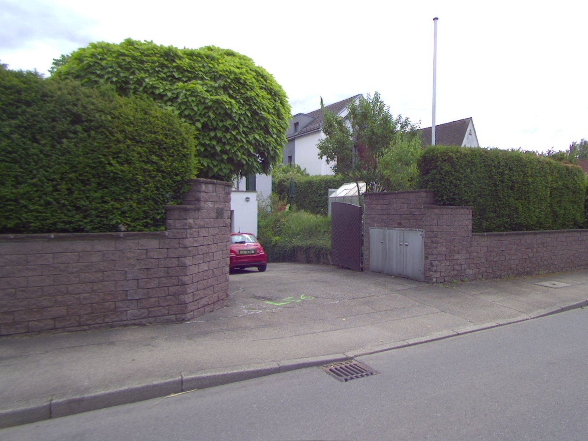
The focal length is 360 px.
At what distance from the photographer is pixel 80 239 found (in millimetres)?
4735

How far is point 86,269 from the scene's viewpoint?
4.75 m

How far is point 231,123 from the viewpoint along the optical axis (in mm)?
7069

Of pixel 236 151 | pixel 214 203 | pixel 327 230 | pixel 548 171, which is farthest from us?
pixel 327 230

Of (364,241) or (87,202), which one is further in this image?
(364,241)

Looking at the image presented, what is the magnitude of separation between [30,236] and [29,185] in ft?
2.00

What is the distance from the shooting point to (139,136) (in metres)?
5.19

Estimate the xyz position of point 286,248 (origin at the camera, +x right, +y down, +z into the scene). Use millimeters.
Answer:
(-344, 1273, 17167)

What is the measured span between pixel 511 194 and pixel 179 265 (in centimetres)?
873

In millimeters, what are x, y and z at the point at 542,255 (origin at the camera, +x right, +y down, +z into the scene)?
(7232, 992, 10032)

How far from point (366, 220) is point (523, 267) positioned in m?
4.50

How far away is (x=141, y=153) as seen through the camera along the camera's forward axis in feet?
17.2

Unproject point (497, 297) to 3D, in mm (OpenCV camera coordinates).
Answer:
(3942, 1421, 6720)

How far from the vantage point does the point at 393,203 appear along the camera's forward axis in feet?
30.3

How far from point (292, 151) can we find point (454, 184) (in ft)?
85.5

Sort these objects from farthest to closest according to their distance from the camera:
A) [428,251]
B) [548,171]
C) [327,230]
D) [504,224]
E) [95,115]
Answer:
[327,230], [548,171], [504,224], [428,251], [95,115]

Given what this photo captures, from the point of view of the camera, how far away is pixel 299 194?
25362 mm

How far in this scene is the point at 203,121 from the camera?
22.5ft

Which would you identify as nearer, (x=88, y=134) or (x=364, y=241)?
(x=88, y=134)

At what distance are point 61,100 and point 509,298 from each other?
7870 millimetres

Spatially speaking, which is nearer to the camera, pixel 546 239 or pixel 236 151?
pixel 236 151

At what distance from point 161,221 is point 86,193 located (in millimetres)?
965

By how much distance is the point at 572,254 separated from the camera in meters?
10.8
